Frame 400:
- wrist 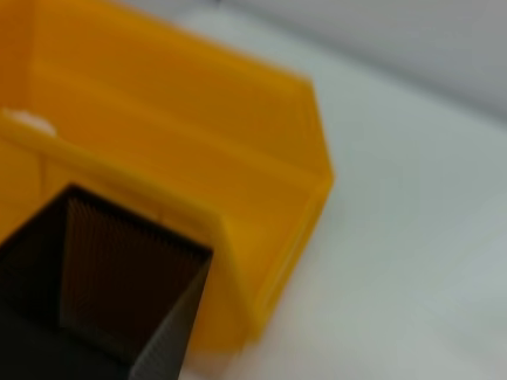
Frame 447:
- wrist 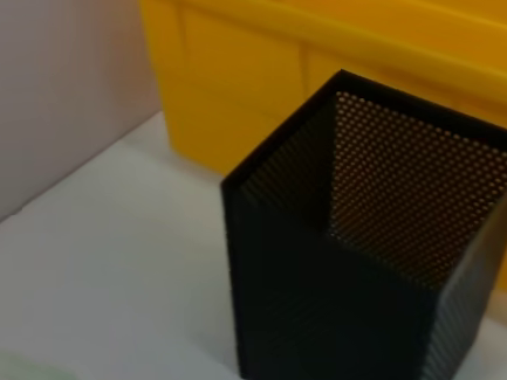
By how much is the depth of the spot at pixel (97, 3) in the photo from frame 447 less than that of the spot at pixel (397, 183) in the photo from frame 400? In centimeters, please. 22.9cm
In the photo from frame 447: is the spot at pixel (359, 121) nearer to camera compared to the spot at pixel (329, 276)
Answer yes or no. No
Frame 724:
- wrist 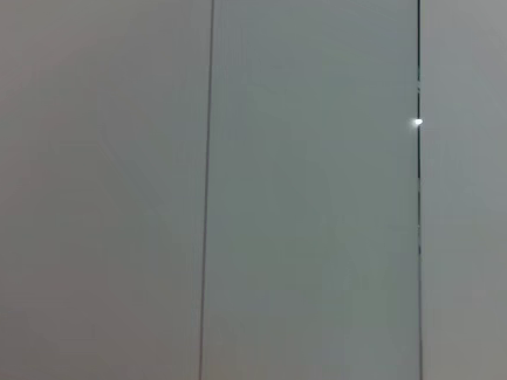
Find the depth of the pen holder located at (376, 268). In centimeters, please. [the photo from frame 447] 20.2cm
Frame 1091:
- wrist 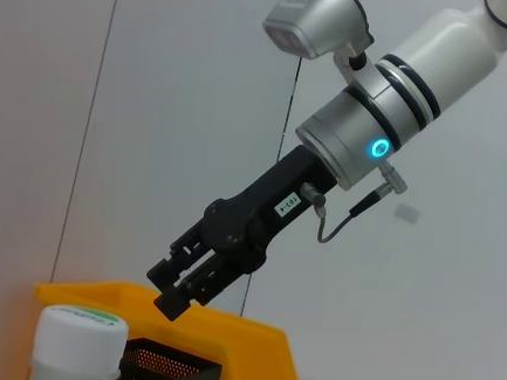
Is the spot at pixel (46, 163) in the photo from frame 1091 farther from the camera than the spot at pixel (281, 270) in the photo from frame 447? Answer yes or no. Yes
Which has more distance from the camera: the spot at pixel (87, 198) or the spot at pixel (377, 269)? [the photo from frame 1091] The spot at pixel (377, 269)
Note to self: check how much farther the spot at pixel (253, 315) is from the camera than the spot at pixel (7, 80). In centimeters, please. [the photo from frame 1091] 46.5cm
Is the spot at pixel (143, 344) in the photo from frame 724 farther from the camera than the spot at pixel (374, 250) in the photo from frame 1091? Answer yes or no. No
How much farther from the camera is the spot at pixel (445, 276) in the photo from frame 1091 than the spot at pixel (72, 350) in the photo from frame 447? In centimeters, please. 61.7cm
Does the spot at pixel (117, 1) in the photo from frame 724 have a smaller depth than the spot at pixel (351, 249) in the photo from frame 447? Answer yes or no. No
